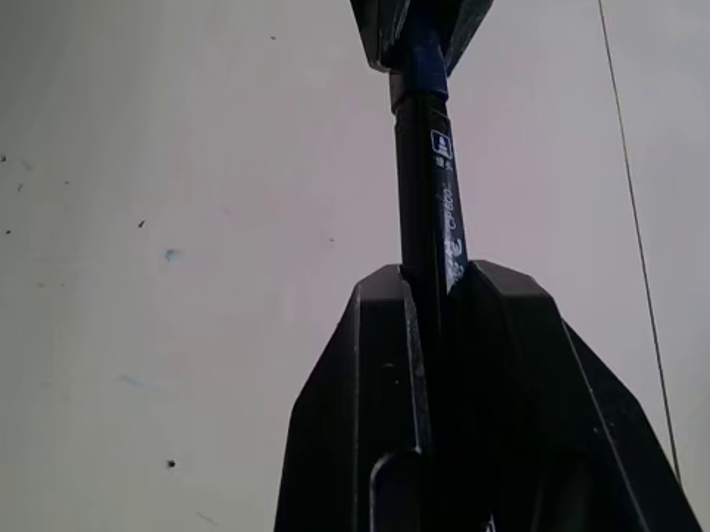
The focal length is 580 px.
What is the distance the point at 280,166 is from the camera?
0.211m

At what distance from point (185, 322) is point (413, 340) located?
0.413 ft

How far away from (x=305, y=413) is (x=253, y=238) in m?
0.139

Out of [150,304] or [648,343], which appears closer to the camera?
[150,304]

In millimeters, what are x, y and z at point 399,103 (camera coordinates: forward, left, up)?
(103, -8, 29)

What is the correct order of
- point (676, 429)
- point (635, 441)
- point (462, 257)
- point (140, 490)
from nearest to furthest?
1. point (635, 441)
2. point (462, 257)
3. point (140, 490)
4. point (676, 429)

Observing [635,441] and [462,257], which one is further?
[462,257]

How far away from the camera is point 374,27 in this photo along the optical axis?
103 millimetres

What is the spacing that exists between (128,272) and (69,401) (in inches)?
1.61

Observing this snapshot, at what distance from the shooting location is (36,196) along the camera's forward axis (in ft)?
0.566

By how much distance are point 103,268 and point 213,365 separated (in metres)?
0.045

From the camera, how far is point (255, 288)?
7.63 inches

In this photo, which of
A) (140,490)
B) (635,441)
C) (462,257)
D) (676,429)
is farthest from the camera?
(676,429)

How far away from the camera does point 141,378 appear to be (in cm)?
17.0

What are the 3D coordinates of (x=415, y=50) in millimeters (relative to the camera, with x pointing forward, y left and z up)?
(103, -11, 39)

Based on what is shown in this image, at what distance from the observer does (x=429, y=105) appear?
10.1 cm

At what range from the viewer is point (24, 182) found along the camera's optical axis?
6.77 inches

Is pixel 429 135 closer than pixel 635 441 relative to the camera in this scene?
No

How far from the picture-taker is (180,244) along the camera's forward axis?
0.187 meters

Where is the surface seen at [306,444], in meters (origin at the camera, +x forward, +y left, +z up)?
(0.061, 0.005, -0.019)

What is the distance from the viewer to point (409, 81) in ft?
0.335

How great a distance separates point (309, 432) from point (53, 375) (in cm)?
12.6

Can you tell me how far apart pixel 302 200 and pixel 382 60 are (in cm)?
10.9
